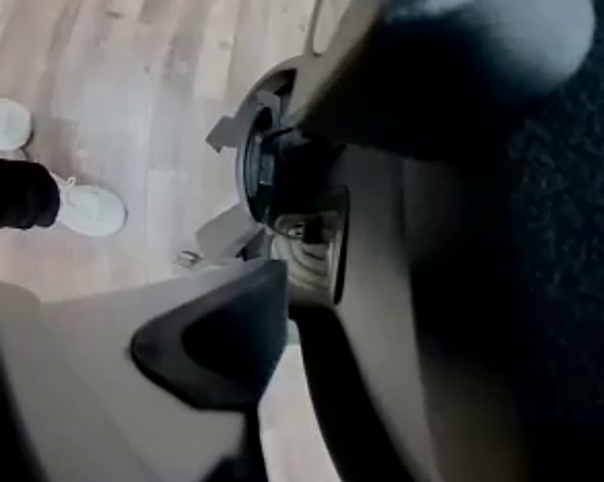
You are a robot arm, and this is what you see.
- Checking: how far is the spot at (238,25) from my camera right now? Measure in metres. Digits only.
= 0.891
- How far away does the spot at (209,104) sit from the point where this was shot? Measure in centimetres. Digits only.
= 90.1
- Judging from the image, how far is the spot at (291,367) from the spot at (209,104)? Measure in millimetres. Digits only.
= 797
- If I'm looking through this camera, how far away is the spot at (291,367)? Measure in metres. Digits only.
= 1.027
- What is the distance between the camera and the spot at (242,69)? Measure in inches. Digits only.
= 36.2
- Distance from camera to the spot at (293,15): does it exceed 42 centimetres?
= Yes
